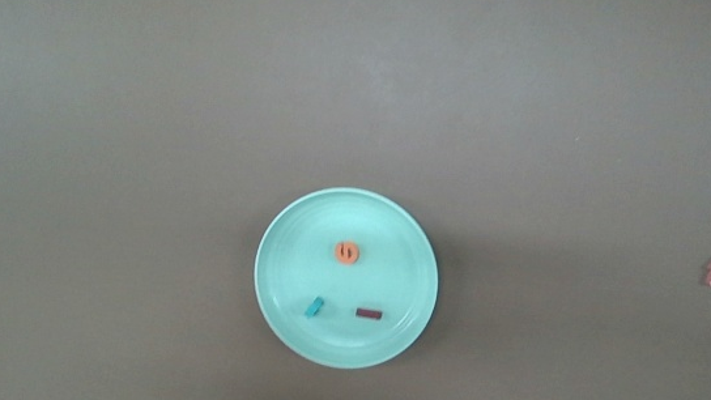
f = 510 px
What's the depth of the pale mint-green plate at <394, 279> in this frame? ~0.552 metres
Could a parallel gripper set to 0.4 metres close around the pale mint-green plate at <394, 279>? Yes
